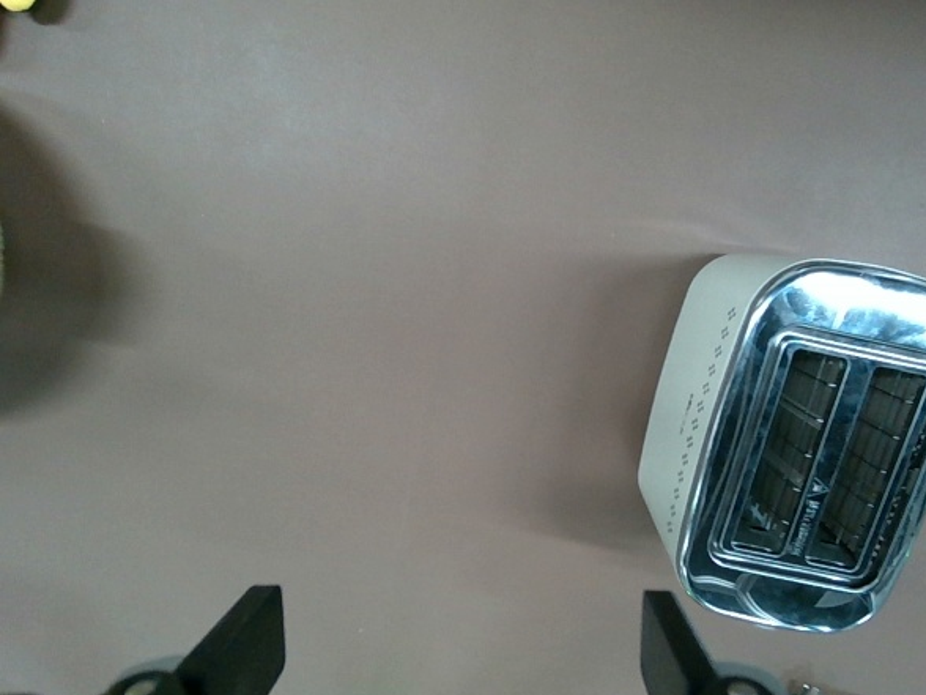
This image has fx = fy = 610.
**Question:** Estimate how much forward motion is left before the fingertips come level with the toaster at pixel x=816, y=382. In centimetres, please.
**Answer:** 23.6cm

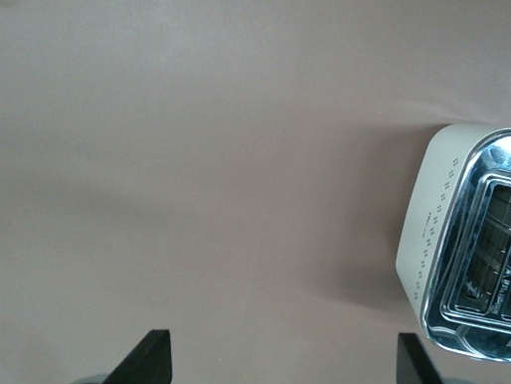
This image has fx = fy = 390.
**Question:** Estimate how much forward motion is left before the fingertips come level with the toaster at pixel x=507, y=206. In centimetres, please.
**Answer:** 23.9cm

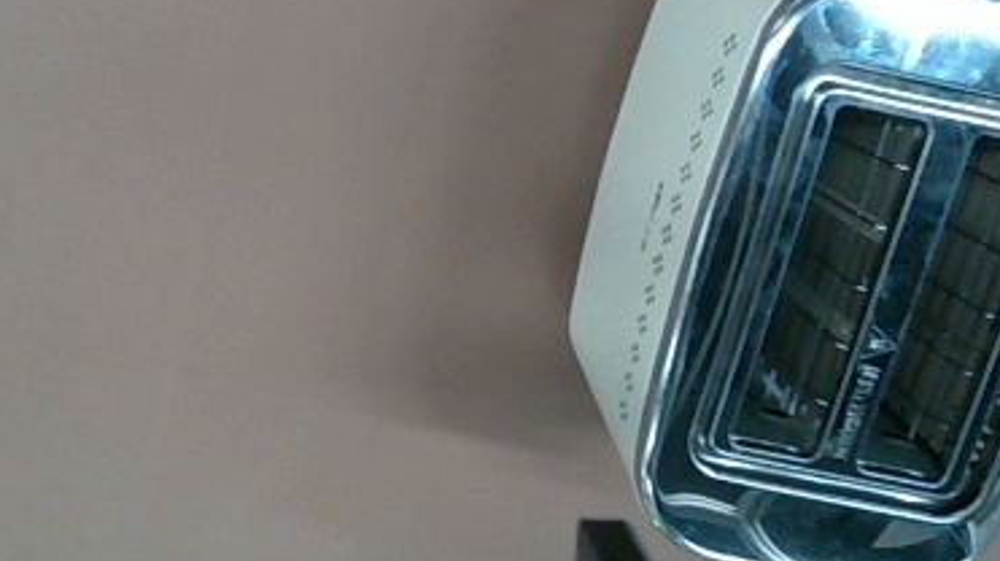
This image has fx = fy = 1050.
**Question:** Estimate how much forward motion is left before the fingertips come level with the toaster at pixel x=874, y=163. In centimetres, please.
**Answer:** 23.5cm

